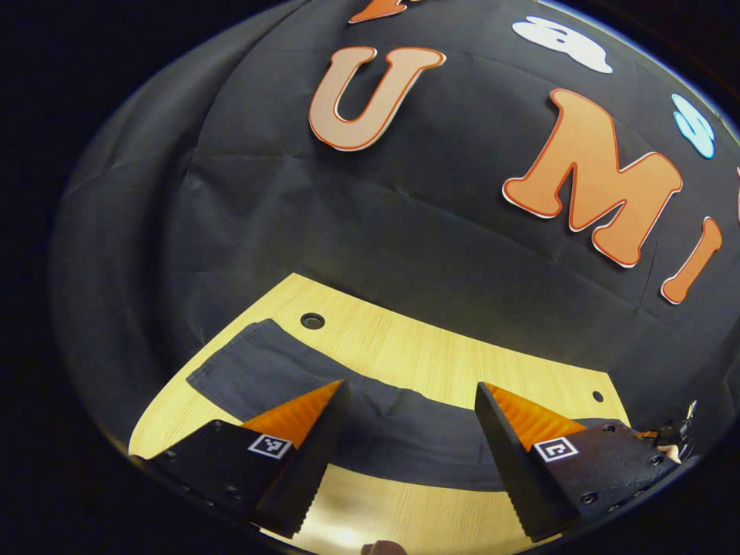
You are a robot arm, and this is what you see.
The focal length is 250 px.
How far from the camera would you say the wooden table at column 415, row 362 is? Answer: 515 mm
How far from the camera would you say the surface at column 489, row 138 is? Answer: 324 mm
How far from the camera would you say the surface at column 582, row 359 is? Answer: 524 mm
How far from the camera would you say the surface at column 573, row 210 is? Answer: 322 mm
